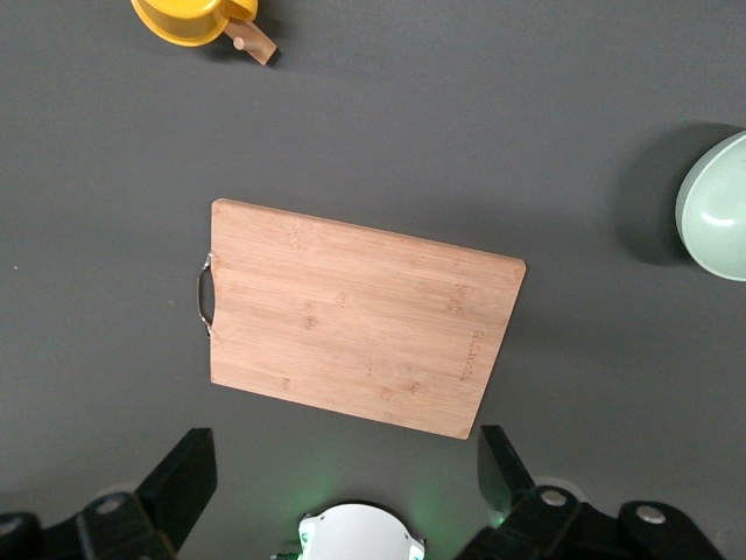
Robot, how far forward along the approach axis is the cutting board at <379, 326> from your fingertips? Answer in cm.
Around 34.0 cm.
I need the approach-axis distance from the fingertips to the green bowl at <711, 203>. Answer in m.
Around 0.255 m.
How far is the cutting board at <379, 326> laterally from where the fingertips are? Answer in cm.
1.3 cm to the right.
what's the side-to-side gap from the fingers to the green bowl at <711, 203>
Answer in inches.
12.4 in to the right.
